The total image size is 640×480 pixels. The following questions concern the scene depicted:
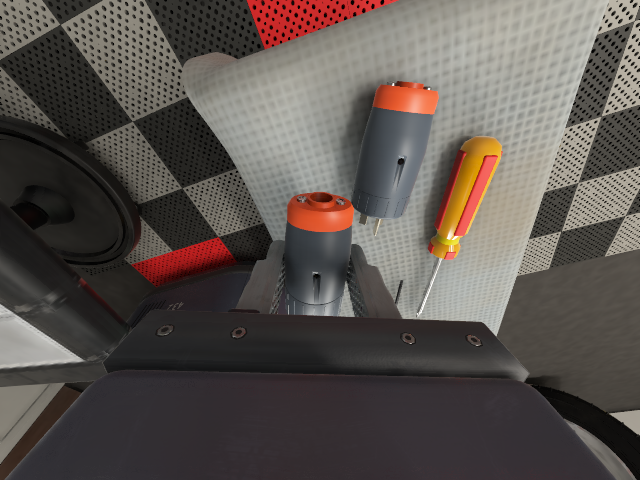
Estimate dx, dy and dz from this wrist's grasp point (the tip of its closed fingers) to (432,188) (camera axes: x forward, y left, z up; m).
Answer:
(0.026, -0.096, 0.053)

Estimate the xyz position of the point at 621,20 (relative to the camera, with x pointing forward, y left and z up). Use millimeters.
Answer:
(383, -505, 367)

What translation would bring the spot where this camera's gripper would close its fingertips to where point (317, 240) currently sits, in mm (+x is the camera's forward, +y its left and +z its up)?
(-43, -1, 10)

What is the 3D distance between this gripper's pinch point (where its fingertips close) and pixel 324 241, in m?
0.04

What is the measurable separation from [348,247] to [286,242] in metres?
0.04

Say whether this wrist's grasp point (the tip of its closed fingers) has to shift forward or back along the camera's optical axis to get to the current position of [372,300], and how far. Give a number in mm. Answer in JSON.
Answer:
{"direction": "back", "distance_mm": 59}

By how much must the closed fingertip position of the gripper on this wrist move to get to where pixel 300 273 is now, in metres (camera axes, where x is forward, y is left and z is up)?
(-0.034, 0.008, -0.009)

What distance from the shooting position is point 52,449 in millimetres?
40

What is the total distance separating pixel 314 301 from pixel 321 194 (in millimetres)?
64

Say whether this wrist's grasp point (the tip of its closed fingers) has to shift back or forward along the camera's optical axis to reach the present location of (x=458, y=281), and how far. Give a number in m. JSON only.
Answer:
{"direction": "forward", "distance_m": 0.092}

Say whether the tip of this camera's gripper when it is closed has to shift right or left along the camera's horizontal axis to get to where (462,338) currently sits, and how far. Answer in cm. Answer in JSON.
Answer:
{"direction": "right", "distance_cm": 4.7}

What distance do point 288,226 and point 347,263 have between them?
41 millimetres

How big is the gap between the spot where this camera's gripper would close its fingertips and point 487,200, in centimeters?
15.7

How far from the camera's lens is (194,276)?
2.054 ft

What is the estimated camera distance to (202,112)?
165 mm

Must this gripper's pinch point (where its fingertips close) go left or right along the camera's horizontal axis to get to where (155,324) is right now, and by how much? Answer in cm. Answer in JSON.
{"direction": "left", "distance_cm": 4.6}

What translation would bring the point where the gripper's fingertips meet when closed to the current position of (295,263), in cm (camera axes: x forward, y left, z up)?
(-3.5, 1.1, -0.3)

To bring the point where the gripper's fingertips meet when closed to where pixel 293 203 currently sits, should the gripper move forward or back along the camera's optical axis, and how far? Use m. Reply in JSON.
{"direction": "back", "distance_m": 0.044}

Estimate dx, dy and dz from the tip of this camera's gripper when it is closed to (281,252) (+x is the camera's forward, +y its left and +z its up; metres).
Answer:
(-0.022, 0.021, 0.003)

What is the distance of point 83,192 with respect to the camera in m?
0.47
